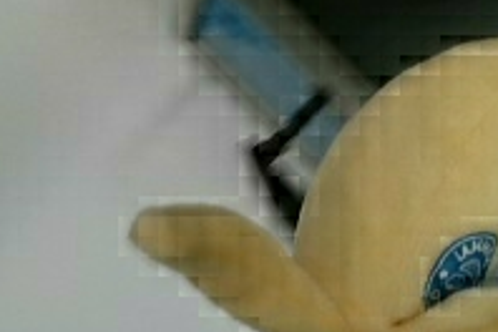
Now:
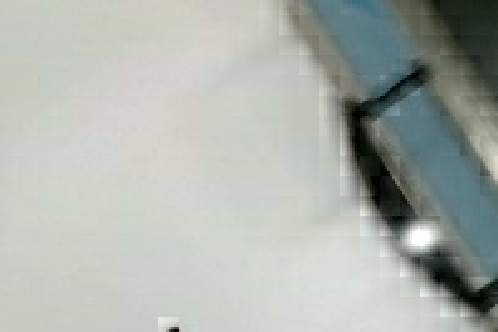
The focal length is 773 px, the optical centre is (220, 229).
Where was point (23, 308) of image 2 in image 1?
[92, 311]
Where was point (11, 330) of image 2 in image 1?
out of view
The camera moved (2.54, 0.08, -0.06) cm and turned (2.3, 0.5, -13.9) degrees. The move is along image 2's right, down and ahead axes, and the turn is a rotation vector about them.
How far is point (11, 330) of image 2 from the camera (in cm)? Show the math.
Same point in image 1: out of view, so can't triangulate
Estimated depth ≈ 48.4 cm
